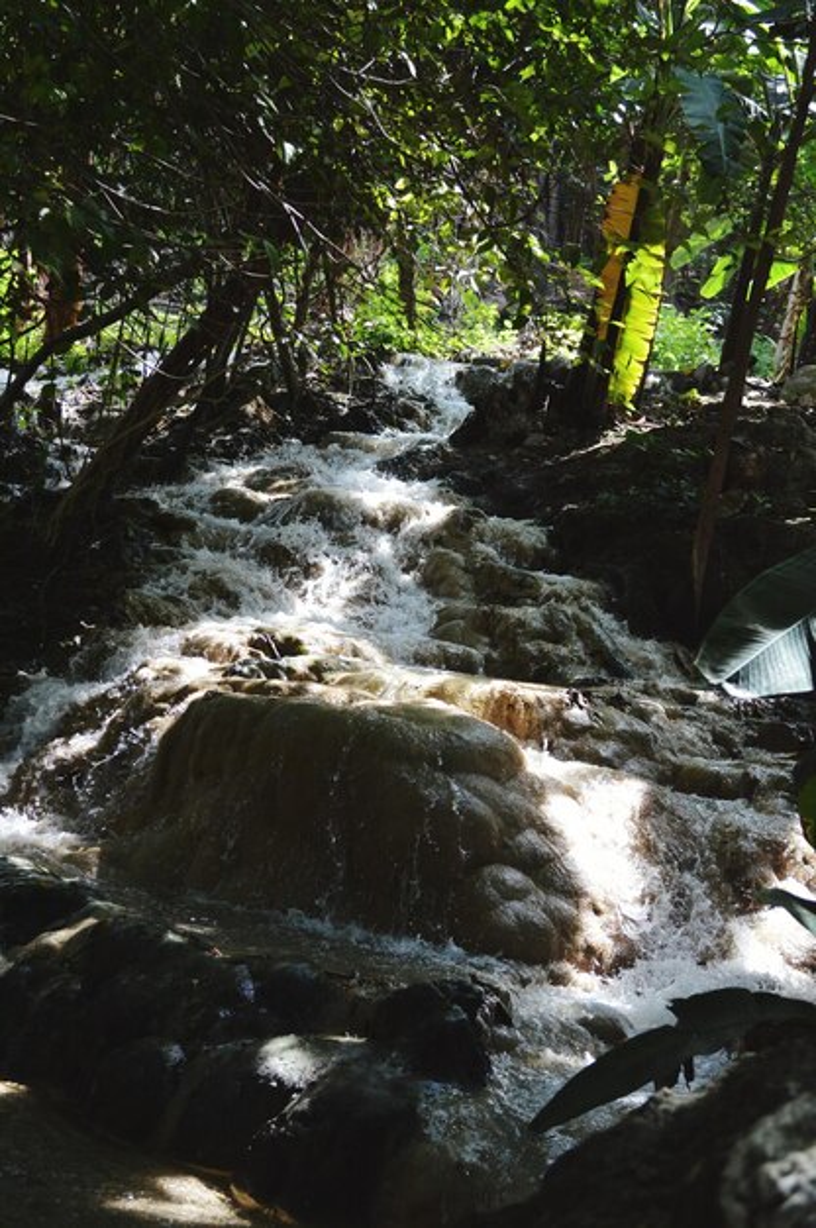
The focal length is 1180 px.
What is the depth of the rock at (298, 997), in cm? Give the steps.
Edge pixels: (255, 995), (352, 995)
True size ≈ 28.6 cm
Apparent size = 352 - 255 = 97 px
Distance = focal length × true size / apparent size = 1180 × 28.6 / 97 = 347.9 cm
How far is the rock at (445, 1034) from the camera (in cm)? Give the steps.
Edge pixels: (368, 1023), (502, 1023)
True size ≈ 36.9 cm
Apparent size = 502 - 368 = 134 px
Distance = focal length × true size / apparent size = 1180 × 36.9 / 134 = 324.9 cm
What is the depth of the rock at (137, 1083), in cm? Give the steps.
Edge pixels: (156, 1038), (111, 1132)
True size ≈ 28.2 cm
Apparent size = √((156 - 111)² + (1132 - 1038)²) = 104 px
Distance = focal length × true size / apparent size = 1180 × 28.2 / 104 = 320.0 cm
